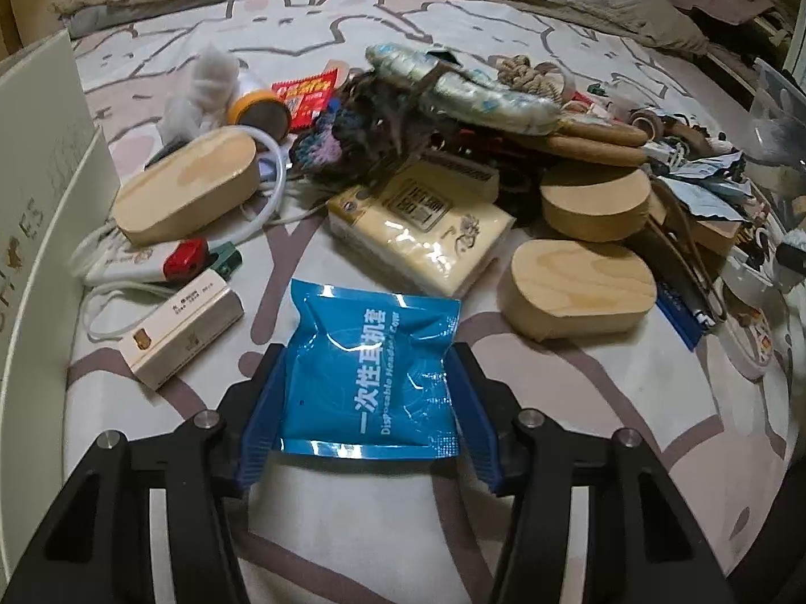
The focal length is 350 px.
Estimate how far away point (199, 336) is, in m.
0.133
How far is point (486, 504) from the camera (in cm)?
10.3
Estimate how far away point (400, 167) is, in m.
0.168
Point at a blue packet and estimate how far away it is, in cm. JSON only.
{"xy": [367, 389], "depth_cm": 10.6}
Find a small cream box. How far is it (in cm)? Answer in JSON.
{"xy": [205, 307], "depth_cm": 13.1}
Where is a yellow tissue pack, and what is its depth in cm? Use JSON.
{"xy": [426, 225], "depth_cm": 15.0}
